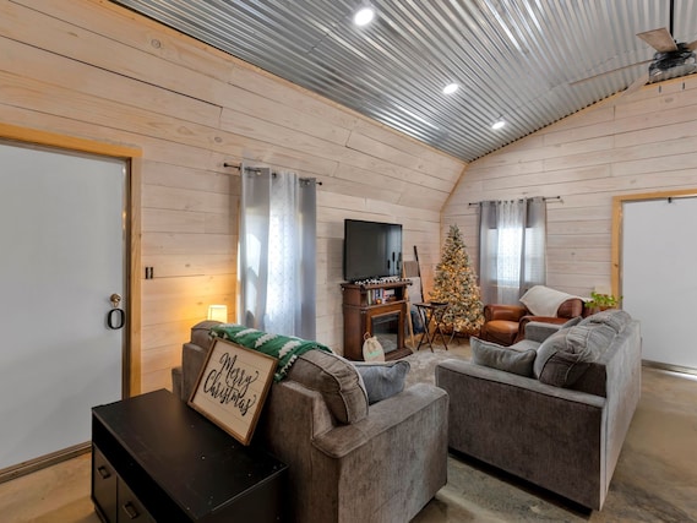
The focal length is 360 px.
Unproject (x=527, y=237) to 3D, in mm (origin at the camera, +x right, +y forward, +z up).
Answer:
(2529, 5218, 348)

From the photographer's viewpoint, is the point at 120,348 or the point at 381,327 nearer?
the point at 120,348

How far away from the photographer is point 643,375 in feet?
13.9

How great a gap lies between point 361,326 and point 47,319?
2928mm

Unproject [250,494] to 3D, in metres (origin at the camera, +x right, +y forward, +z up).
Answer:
(-0.34, 1.20, -0.79)

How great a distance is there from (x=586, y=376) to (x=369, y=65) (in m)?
2.67

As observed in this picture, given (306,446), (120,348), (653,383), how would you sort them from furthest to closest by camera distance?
(653,383), (120,348), (306,446)

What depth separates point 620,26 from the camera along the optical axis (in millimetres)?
3143

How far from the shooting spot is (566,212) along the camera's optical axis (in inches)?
198

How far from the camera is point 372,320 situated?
435 cm

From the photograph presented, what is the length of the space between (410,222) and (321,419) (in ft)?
14.8

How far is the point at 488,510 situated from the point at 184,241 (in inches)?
107

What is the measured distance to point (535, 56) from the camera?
3.34 m

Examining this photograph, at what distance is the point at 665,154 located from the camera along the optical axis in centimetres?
438

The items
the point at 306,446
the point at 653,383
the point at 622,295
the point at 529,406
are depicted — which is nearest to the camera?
the point at 306,446

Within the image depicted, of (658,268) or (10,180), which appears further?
(658,268)

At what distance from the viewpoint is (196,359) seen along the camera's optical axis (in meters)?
2.03

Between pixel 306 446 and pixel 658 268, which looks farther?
pixel 658 268

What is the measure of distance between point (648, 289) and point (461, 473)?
382cm

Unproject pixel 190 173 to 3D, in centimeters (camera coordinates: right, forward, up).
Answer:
(-130, 286, 72)

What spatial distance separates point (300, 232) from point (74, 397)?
2.33m

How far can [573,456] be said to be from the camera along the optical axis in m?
1.88

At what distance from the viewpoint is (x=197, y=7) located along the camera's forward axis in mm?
2097
